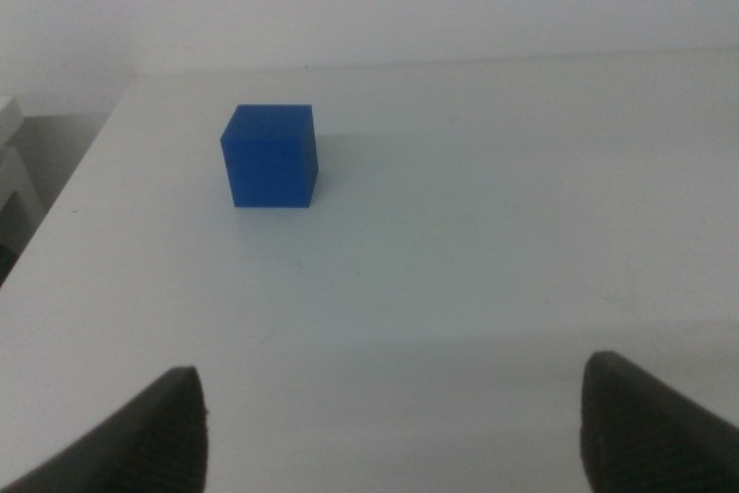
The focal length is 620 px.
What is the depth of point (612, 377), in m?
0.103
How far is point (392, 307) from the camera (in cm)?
32.1
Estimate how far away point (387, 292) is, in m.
0.331
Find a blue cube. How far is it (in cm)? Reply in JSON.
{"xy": [267, 138], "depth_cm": 36.3}
